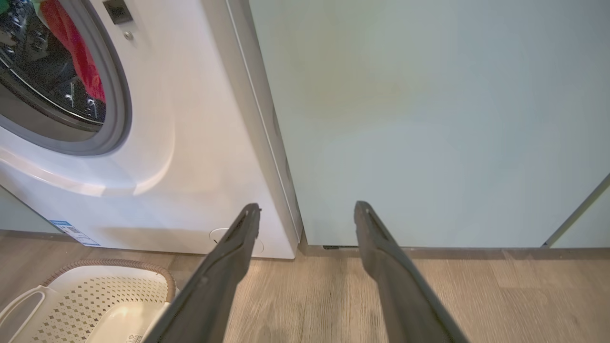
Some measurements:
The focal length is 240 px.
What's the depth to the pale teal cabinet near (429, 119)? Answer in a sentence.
The pale teal cabinet near (429, 119) has a depth from the camera of 0.252 m.
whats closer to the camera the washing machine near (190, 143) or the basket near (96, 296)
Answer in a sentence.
From the camera's viewpoint, the closer of the washing machine near (190, 143) and the basket near (96, 296) is the washing machine.
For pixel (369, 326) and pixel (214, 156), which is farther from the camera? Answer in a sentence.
Between pixel (369, 326) and pixel (214, 156), the greater distance from the camera belongs to pixel (369, 326).
